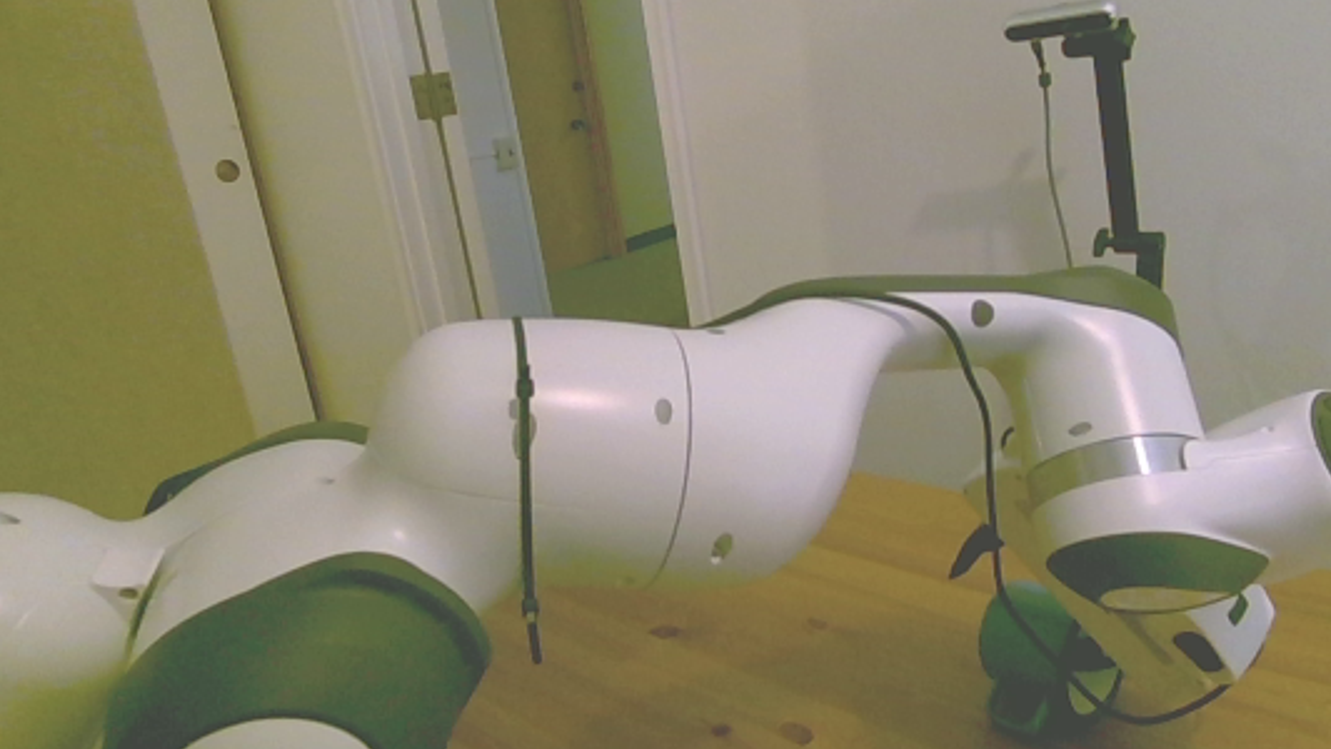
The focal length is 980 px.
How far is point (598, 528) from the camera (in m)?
0.360
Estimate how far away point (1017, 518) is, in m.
0.656
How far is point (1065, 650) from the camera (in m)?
0.707
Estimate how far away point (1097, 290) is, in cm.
51.5
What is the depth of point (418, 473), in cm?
34.4
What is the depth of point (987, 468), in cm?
65.6
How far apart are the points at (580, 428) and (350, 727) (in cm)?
11.8
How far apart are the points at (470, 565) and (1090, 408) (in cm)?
30.5
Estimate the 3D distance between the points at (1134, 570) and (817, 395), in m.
0.185
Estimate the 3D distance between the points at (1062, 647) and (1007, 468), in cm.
17.3
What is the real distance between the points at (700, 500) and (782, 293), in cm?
12.3
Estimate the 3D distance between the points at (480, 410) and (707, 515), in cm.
9.2
